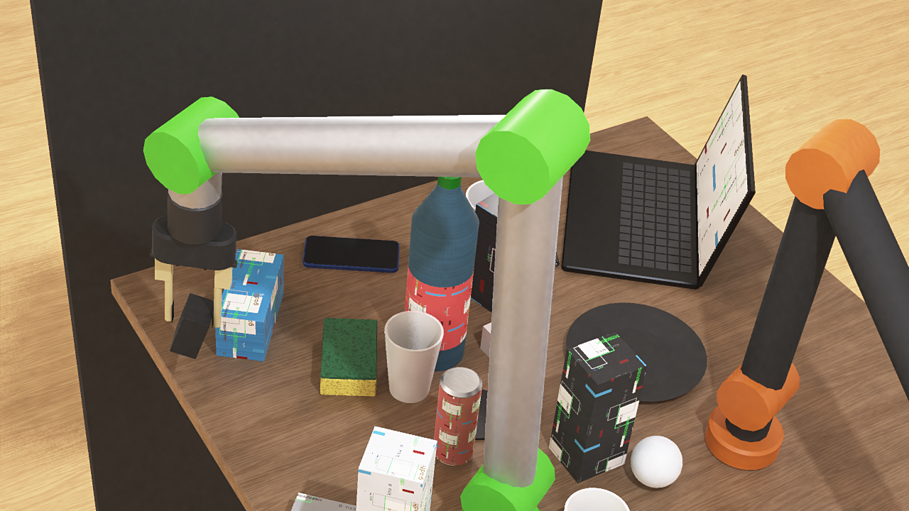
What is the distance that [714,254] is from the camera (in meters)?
2.076

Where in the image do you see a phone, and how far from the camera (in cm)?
(351,254), 211.1 cm

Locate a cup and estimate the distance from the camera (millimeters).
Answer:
[415, 363], 1836 millimeters

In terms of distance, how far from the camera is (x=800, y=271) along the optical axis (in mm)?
1653

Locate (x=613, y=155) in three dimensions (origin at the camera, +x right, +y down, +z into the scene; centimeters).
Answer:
(26.5, -16.8, 235.5)

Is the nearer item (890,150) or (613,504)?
(613,504)

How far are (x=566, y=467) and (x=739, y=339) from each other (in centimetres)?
38.0

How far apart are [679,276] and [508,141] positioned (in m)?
0.866

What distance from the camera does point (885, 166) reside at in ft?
13.231

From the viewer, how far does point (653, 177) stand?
2315 mm

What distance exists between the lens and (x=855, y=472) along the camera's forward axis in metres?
1.865

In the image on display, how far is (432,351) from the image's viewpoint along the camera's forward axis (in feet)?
6.018

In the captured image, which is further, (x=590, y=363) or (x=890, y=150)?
(x=890, y=150)

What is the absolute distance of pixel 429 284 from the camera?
1848mm

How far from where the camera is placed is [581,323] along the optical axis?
202.6 centimetres

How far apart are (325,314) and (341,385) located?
165mm

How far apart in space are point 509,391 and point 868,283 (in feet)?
1.323

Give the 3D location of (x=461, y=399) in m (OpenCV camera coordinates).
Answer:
(0.008, 0.178, 1.734)

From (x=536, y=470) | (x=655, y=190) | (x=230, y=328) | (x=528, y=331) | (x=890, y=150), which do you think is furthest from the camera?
(x=890, y=150)
